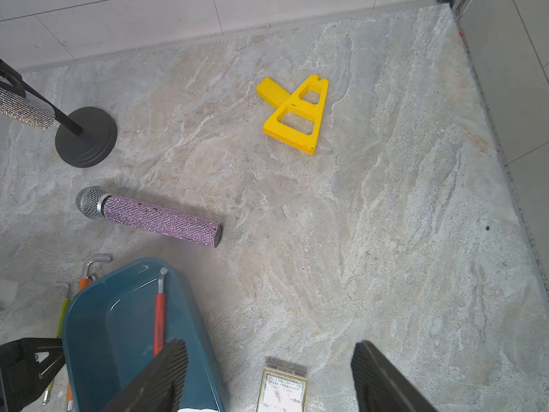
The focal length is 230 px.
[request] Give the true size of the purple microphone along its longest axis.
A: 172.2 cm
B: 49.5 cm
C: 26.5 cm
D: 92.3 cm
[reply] C: 26.5 cm
